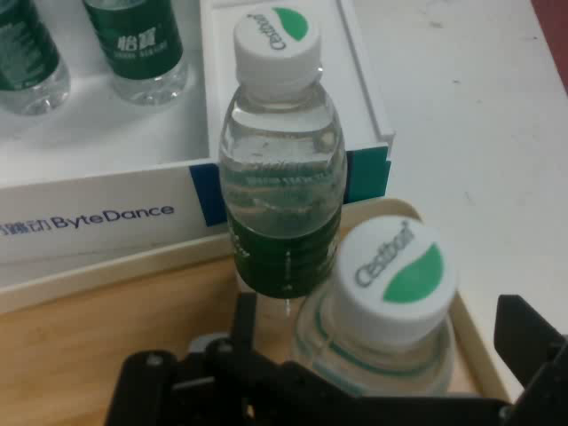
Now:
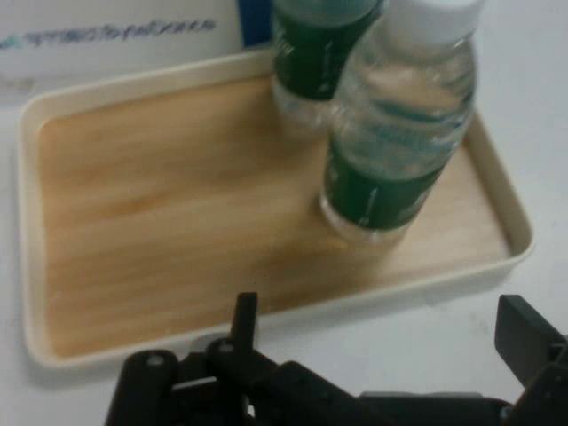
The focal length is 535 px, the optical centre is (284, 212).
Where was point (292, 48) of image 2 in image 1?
[249, 254]
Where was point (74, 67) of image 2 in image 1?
[21, 255]
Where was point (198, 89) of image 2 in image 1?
[156, 274]
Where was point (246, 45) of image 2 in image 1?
[207, 226]
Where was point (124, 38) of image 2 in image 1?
[75, 227]
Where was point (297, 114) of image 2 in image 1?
[263, 307]
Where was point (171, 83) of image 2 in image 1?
[126, 272]
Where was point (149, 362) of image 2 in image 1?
on the gripper
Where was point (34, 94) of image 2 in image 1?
out of view
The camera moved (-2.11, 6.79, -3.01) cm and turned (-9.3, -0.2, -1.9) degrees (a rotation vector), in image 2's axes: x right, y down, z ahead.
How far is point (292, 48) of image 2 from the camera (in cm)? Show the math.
Same point in image 1: (249, 254)
Lens distortion: small
With the camera's turn undone = (249, 254) rotated by (9.3, 0.2, 1.9) degrees = (251, 166)
Parallax in y = 166 - 48 = 118 px
Pixels from centre = 166 - 212 = -46 px
Depth = (focal length × move down - pixels from centre × move ahead) / parallax = (535 × 6.79 - (-46) × (-3.01)) / 118 = (3632.65 - 138.46) / 118 = 3494.19 / 118 = 29.6 cm
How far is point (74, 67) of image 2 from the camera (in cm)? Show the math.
Same point in image 1: (21, 255)
Lens distortion: small
With the camera's turn undone = (21, 255) rotated by (9.3, 0.2, 1.9) degrees = (23, 159)
Parallax in y = 159 - 67 = 92 px
Pixels from centre = 159 - 212 = -53 px
Depth = (focal length × move down - pixels from centre × move ahead) / parallax = (535 × 6.79 - (-53) × (-3.01)) / 92 = (3632.65 - 159.53) / 92 = 3473.12 / 92 = 37.8 cm
